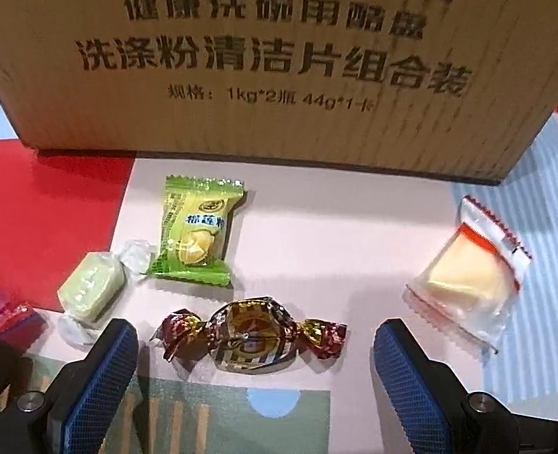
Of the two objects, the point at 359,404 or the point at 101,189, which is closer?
the point at 359,404

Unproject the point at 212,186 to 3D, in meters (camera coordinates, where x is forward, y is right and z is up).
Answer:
(0.147, -0.025, 0.016)

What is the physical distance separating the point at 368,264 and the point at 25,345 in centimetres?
13.4

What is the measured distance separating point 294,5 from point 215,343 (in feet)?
0.34

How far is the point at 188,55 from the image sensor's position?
11.3 cm

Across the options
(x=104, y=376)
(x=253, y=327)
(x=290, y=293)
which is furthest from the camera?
(x=290, y=293)

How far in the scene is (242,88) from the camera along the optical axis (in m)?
0.12

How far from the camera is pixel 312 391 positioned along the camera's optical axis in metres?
0.12

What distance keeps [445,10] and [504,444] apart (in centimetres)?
11.1

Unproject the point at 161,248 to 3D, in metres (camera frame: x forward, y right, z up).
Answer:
(0.131, -0.041, -0.007)

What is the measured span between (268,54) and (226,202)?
57 mm

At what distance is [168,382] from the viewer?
11.8 centimetres

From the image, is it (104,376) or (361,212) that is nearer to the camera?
(104,376)

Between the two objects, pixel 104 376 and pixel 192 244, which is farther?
pixel 192 244

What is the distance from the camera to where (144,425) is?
110mm

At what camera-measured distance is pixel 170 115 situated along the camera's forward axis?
138 mm

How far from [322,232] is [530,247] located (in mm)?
100

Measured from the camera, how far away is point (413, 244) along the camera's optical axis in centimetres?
14.9

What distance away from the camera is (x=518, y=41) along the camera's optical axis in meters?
0.10

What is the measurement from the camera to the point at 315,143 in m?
0.15

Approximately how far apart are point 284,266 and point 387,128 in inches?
2.53

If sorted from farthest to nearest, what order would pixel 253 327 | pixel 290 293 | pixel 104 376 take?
1. pixel 290 293
2. pixel 253 327
3. pixel 104 376

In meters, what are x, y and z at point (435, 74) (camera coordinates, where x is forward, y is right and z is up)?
(0.113, 0.052, 0.049)
